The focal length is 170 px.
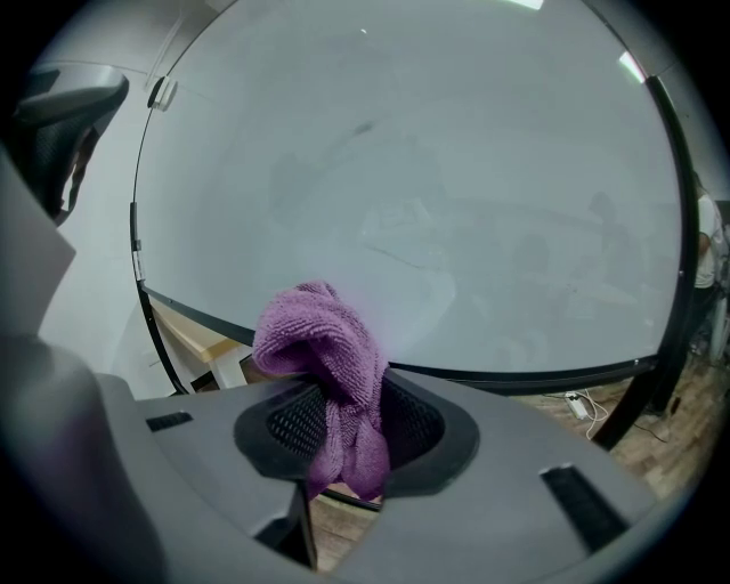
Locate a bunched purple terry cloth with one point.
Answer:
[325, 354]

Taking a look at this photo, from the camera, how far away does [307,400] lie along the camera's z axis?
7.9 cm
